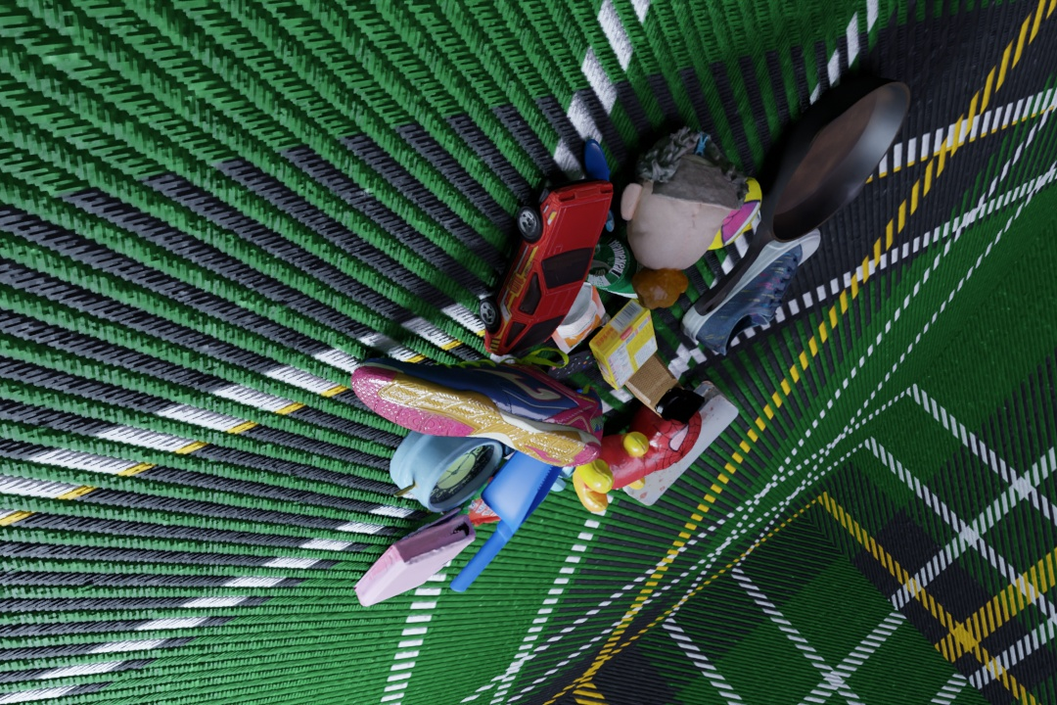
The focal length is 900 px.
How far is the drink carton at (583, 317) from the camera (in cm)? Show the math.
Edge pixels: (597, 289), (559, 349)
Real span parallel to the image plane ≈ 7.6 cm
Span in pixels = √((597 − 559)² + (349 − 289)²) = 71 px
Depth = focal length × real span / span in pixels = 900 × 7.6 / 71 = 96.3 cm
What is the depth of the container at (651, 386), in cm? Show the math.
Edge pixels: (667, 367), (636, 398)
Real span parallel to the image plane ≈ 5.9 cm
Span in pixels = √((667 − 636)² + (398 − 367)²) = 44 px
Depth = focal length × real span / span in pixels = 900 × 5.9 / 44 = 120.7 cm
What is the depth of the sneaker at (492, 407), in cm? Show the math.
Edge pixels: (353, 372), (600, 432)
Real span parallel to the image plane ≈ 23.4 cm
Span in pixels = √((600 − 353)² + (432 − 372)²) = 254 px
Depth = focal length × real span / span in pixels = 900 × 23.4 / 254 = 82.9 cm
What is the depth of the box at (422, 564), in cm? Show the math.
Edge pixels: (356, 594), (473, 524)
Real span parallel to the image plane ≈ 15.5 cm
Span in pixels = √((473 − 356)² + (594 − 524)²) = 136 px
Depth = focal length × real span / span in pixels = 900 × 15.5 / 136 = 102.6 cm
